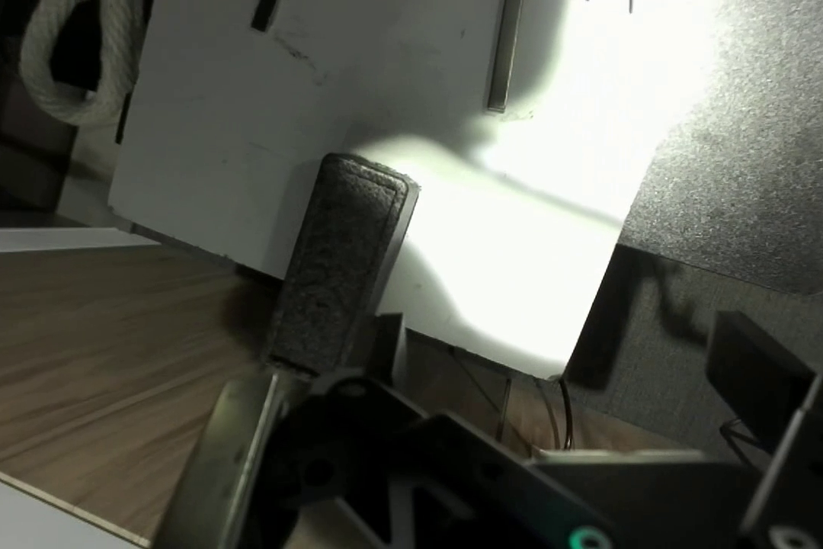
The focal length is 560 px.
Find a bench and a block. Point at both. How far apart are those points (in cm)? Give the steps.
Bench: pixel (201, 152), depth: about 34.1 cm
Block: pixel (339, 258), depth: about 30.3 cm
Difference across the image: about 11.3 cm
Depth difference = 34.1 - 30.3 = 3.8 cm
Distance = sqrt(difference across the image^2 + depth difference^2) = sqrt(11.3^2 + 3.8^2) = 11.9 cm
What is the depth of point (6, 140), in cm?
135.3
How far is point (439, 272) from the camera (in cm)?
32.7
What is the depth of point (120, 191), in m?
0.349
